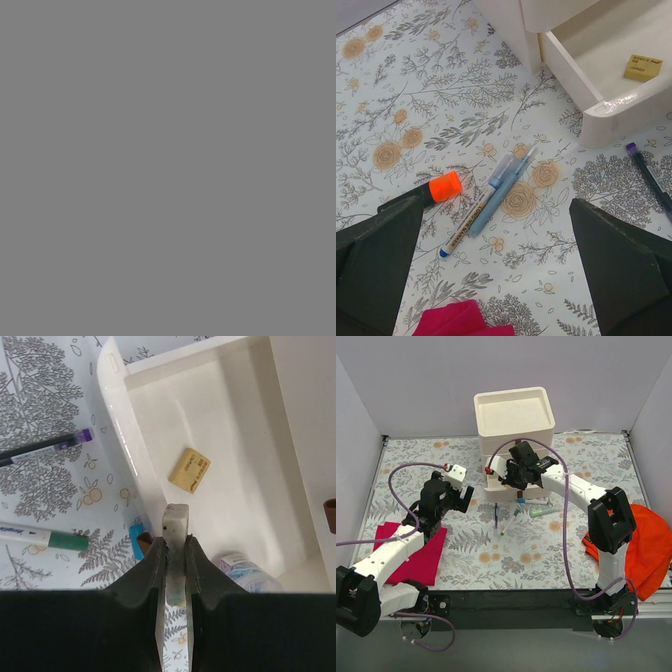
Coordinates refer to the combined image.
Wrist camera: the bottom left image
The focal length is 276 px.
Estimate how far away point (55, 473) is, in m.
0.215
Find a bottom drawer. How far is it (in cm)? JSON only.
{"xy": [120, 420], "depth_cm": 14.9}
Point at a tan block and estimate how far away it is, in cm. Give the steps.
Pixel: (190, 469)
Edges: (180, 487), (199, 453)
Apparent size = sqrt((199 - 180)^2 + (487 - 453)^2) = 39 px
True size ≈ 3.2 cm
Depth = focal length * true size / apparent size = 276 * 3.2 / 39 = 22.6 cm
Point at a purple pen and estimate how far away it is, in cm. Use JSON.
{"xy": [22, 455], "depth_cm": 19.5}
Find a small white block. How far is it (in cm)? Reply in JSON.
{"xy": [176, 523], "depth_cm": 13.4}
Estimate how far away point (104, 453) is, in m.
0.223
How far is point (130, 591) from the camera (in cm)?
7.5
